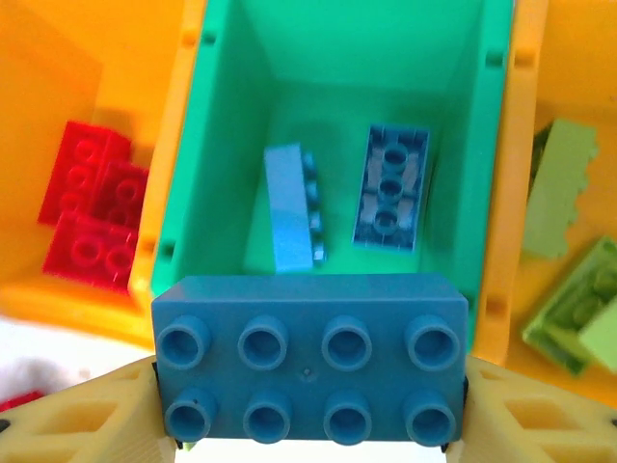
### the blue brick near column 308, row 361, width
approximately 3.5 centimetres

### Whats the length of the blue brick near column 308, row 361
approximately 6.3 centimetres

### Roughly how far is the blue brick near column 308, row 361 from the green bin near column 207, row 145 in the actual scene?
approximately 11.0 centimetres

